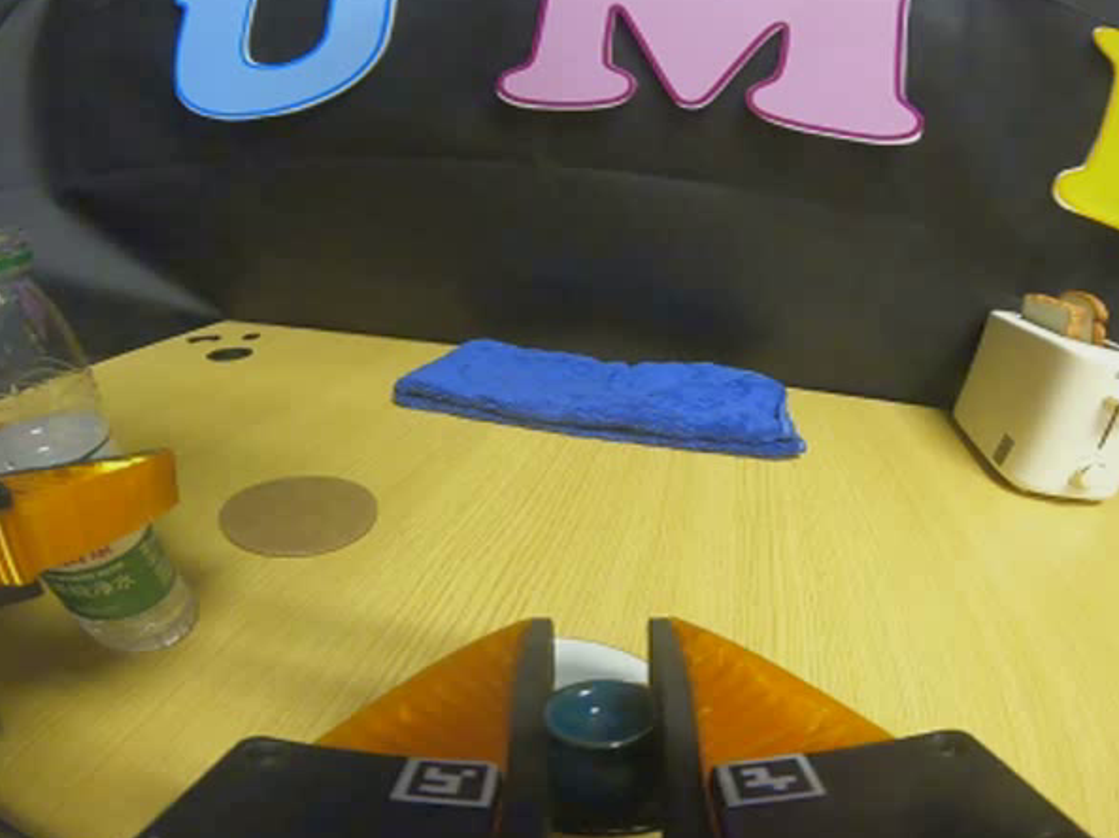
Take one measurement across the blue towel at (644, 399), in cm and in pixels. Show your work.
Physical span ≈ 35.8 cm
Edge pixels: (410, 373), (789, 416)
Apparent span = √((789 − 410)² + (416 − 373)²) = 381 px
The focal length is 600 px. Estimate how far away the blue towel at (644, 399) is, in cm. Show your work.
Depth = focal length × physical span / apparent span = 600 × 35.8 / 381 = 56.4 cm
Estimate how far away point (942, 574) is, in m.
0.334
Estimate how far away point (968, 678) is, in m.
0.241
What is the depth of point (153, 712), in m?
0.177
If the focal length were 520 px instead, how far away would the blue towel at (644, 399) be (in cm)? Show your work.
Depth = focal length × physical span / apparent span = 520 × 35.8 / 381 = 48.9 cm
